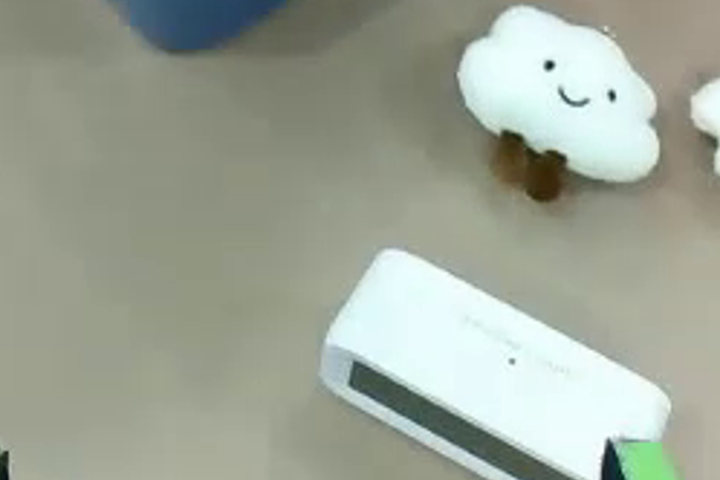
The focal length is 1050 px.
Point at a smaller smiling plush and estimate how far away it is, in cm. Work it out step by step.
Pixel: (547, 85)
Endpoints: (515, 9), (600, 180)
Size in the image = √((600 − 515)² + (180 − 9)²) = 191 px
Actual size ≈ 9.0 cm
Distance from the camera = focal length × actual size / size in the image = 1050 × 9.0 / 191 = 49.5 cm
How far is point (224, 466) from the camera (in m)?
0.444
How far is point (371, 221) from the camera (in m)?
0.490
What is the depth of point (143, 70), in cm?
52.8
